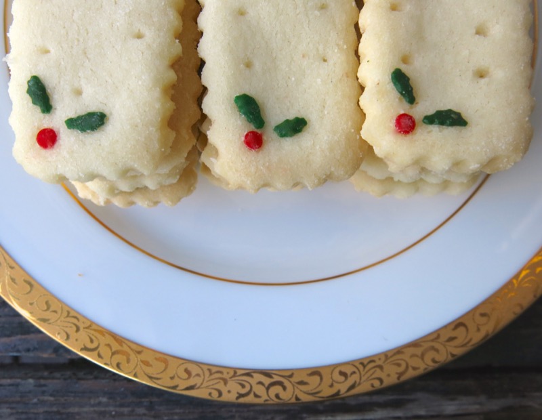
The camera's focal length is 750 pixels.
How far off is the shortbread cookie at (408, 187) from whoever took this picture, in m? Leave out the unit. 0.232
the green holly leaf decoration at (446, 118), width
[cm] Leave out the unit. 0.4
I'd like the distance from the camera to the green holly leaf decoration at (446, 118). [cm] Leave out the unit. 19.7
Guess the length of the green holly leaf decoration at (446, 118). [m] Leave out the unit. 0.011
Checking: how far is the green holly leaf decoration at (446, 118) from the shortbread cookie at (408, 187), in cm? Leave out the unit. 3.9
